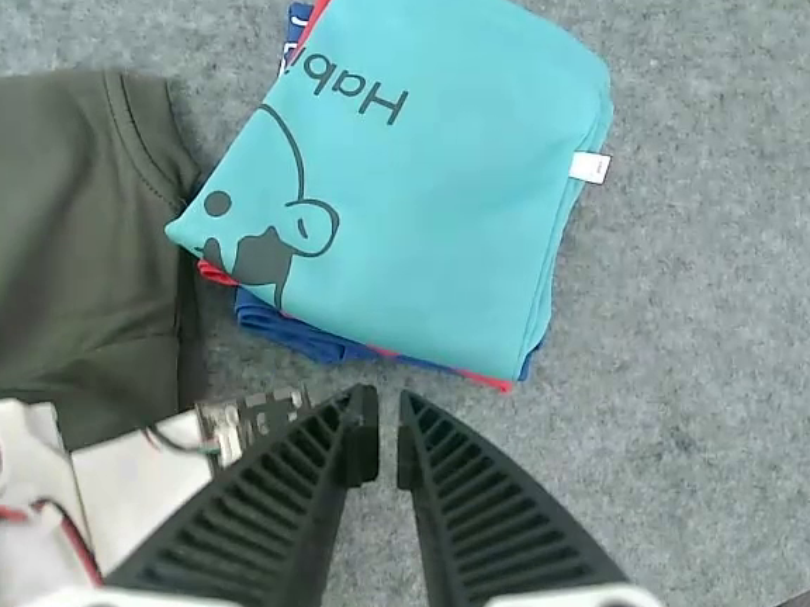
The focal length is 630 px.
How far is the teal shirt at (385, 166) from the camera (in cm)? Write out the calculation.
True size ≈ 13.5 cm
Edge pixels: (259, 106), (557, 248)
Size in pixels = sqrt((557 - 259)^2 + (248 - 106)^2) = 330 px
Distance = focal length * true size / size in pixels = 630 * 13.5 / 330 = 25.8 cm
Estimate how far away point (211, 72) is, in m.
0.304
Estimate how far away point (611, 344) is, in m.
0.341
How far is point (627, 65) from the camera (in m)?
0.370
